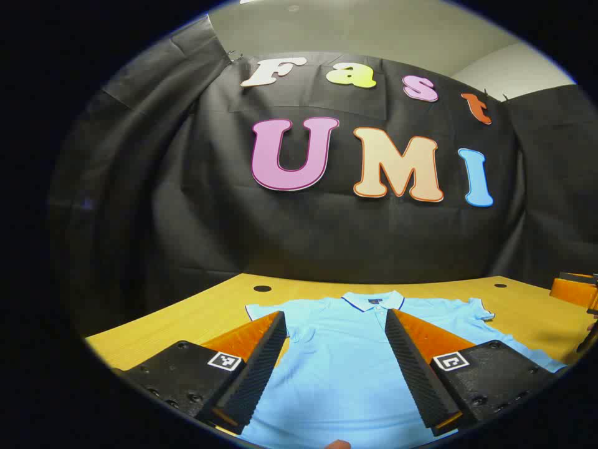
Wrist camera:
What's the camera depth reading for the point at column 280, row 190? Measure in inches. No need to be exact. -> 25 in.
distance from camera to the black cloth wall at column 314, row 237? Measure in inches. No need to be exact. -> 25 in.
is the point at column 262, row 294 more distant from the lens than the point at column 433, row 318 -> Yes.
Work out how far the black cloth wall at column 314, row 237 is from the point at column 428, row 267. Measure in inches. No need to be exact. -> 16 in.
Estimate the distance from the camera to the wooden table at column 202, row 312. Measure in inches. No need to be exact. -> 15 in.
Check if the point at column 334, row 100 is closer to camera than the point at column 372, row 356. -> No.
